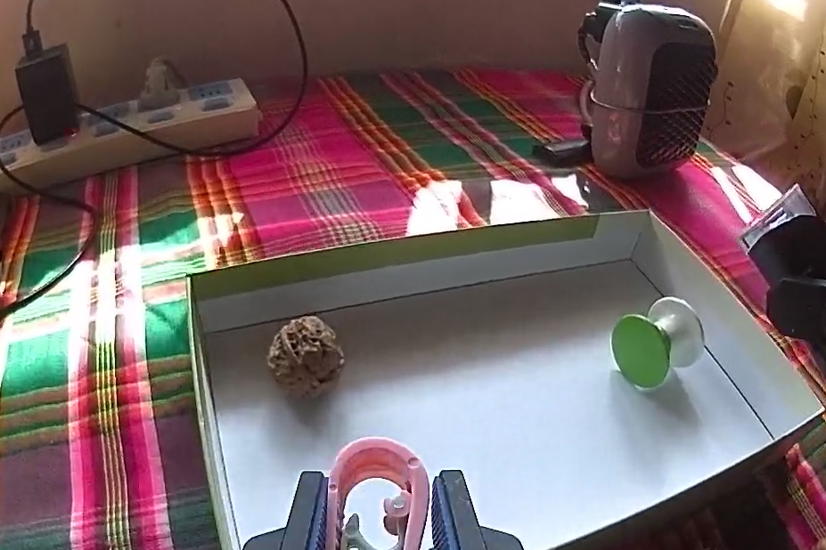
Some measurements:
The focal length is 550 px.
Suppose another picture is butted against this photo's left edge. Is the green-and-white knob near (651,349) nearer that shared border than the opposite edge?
no
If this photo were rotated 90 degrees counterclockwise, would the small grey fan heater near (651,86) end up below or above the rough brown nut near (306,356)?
above
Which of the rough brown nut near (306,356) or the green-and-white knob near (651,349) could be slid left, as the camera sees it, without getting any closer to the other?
the rough brown nut
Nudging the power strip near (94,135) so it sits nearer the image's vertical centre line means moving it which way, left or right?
right
